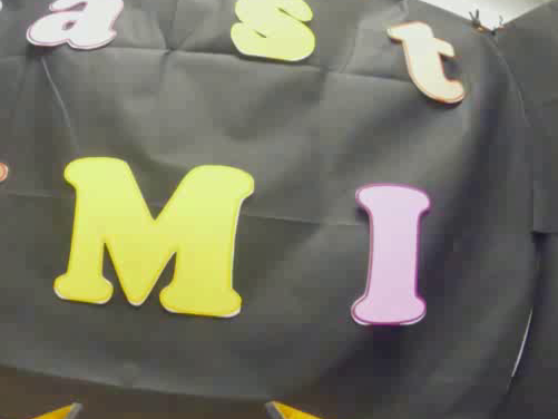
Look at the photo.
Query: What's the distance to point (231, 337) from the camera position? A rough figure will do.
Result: 60 centimeters
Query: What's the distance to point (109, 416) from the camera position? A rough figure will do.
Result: 53 centimeters
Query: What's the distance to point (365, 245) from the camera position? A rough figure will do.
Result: 68 centimeters
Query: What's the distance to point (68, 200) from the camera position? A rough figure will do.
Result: 62 centimeters
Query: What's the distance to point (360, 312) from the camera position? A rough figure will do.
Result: 65 centimeters
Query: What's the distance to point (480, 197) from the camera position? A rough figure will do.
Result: 70 centimeters
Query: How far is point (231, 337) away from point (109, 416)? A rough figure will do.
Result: 30 centimeters
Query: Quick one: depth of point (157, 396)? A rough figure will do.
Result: 54 centimeters
